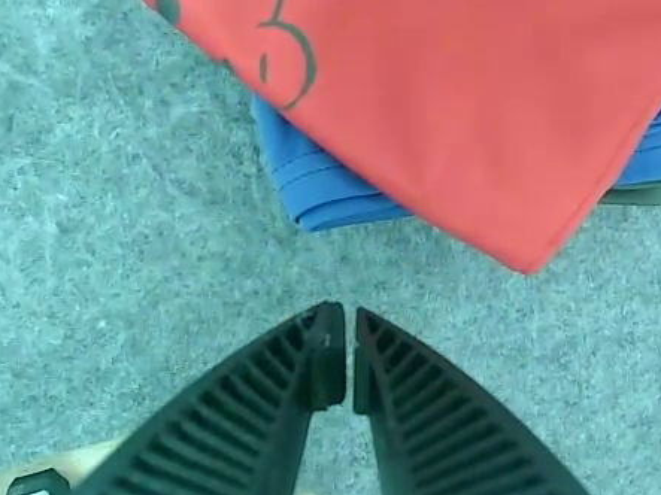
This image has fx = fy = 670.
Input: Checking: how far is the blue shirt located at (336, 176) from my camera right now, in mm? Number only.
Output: 208
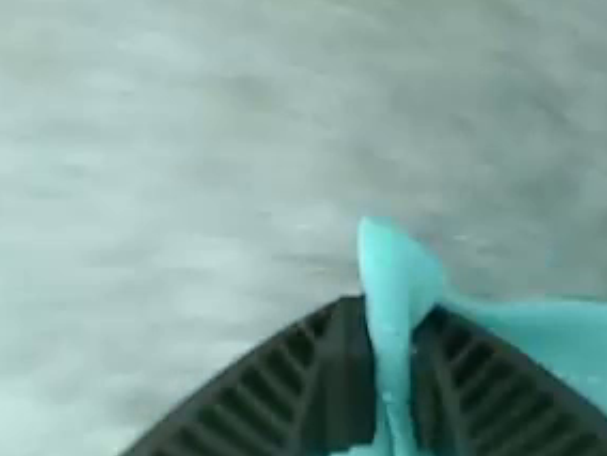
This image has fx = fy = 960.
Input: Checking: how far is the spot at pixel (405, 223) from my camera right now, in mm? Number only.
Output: 197
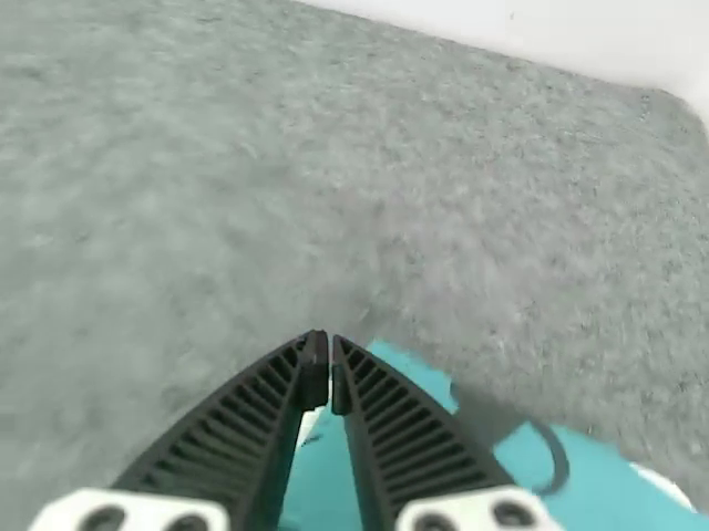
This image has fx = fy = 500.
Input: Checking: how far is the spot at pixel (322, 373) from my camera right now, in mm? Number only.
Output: 120
